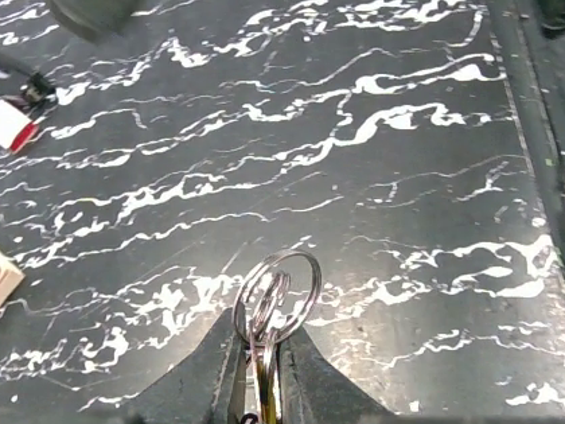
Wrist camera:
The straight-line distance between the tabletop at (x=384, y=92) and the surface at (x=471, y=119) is 0.074 metres.
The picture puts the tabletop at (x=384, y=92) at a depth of 0.433 metres.
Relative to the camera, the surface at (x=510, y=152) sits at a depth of 0.373 metres.
